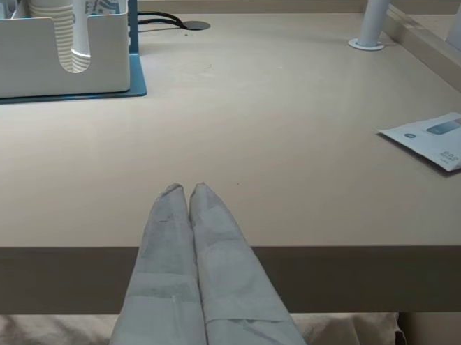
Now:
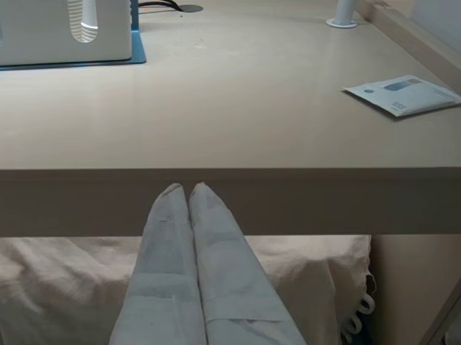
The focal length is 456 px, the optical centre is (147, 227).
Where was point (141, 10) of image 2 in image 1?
[141, 27]
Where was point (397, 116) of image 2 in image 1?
[448, 170]
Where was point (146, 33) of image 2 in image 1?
[146, 57]
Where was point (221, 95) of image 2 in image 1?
[234, 138]
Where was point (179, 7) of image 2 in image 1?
[183, 24]
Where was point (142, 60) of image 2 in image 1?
[142, 91]
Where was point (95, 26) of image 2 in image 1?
[87, 55]
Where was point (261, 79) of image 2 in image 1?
[280, 117]
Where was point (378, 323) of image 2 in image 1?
out of view
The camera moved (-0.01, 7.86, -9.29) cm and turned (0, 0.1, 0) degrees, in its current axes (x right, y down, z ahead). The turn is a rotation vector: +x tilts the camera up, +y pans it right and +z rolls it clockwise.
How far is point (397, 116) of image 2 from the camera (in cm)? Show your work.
Same point in image 1: (448, 170)
Lens distortion: small
With the camera's turn undone = (448, 170) rotated by (0, -0.1, 0) degrees = (447, 170)
Shift in y = 170 - 116 = 54 px
Pixels from centre = 170 - 227 = -57 px
Depth = (focal length * move down - pixels from centre * move ahead) / shift = (456 * 7.86 - (-57) * (-9.29)) / 54 = (3584.16 - 529.53) / 54 = 3054.63 / 54 = 56.6 cm
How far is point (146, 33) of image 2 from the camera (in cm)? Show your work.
Same point in image 1: (146, 57)
Lens distortion: small
With the camera's turn undone = (146, 57) rotated by (0, -0.1, 0) degrees = (145, 57)
Shift in y = 57 - 33 = 24 px
Pixels from centre = 57 - 227 = -170 px
Depth = (focal length * move down - pixels from centre * move ahead) / shift = (456 * 7.86 - (-170) * (-9.29)) / 24 = (3584.16 - 1579.3) / 24 = 2004.86 / 24 = 83.5 cm
